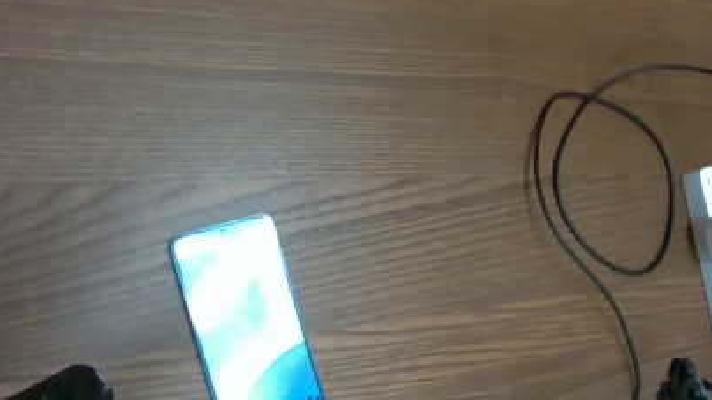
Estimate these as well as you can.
Seen from the camera, which is farther off, the spot at (519, 395) or the spot at (612, 157)?
The spot at (612, 157) is deeper.
Depth of the spot at (497, 325) from the viewer?
Roughly 0.511 m.
Depth reading at the spot at (399, 298)?
About 0.479 m from the camera.
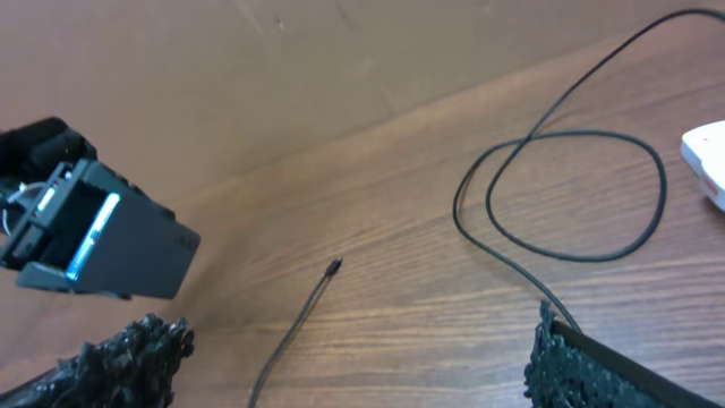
Seen from the camera, which is farther off, the spot at (163, 309) or the spot at (125, 271)?
The spot at (163, 309) is deeper.
Depth of the spot at (190, 138) from the viewer?
Roughly 0.766 m.
Depth reading at the spot at (130, 209)?
About 0.292 m from the camera.
